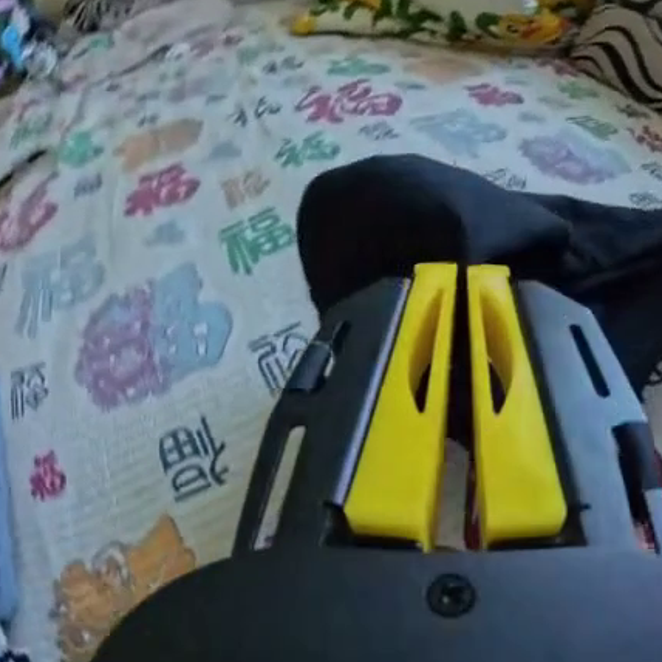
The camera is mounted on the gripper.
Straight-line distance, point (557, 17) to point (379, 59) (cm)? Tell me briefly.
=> A straight line from point (557, 17) to point (379, 59) would be 67 centimeters long.
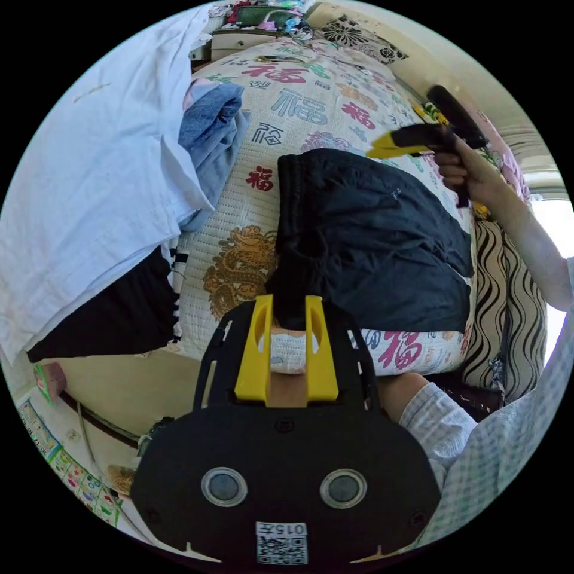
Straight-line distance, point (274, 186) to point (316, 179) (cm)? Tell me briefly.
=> A straight line from point (274, 186) to point (316, 179) would be 10 centimeters long.
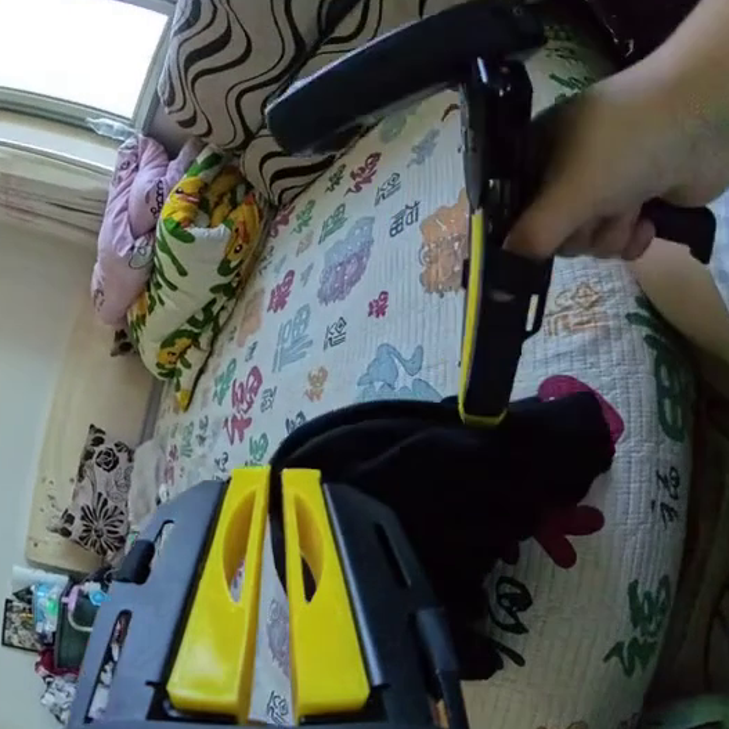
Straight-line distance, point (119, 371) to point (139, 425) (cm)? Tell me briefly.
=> A straight line from point (119, 371) to point (139, 425) would be 43 centimeters long.
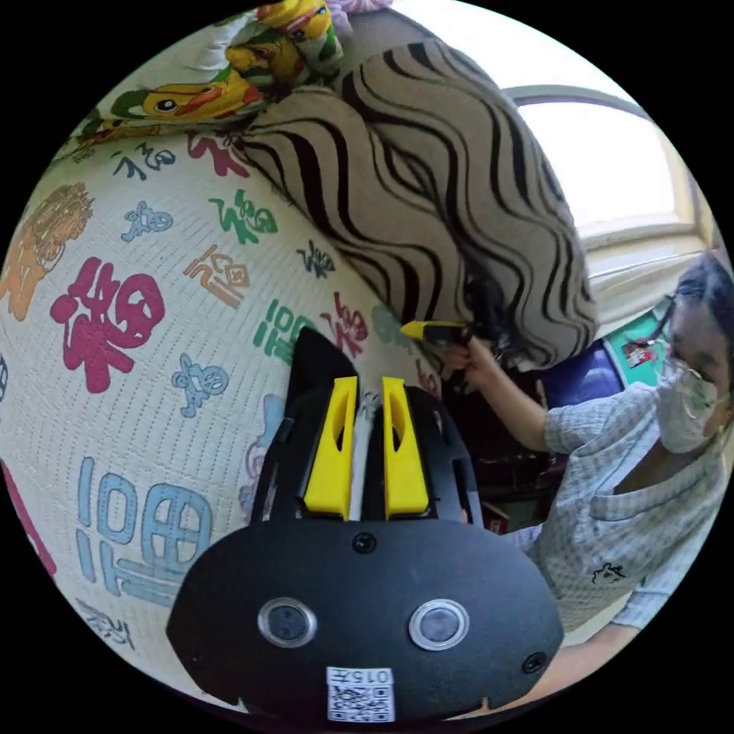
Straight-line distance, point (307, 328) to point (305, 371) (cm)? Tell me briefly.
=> A straight line from point (307, 328) to point (305, 371) would be 9 centimeters long.
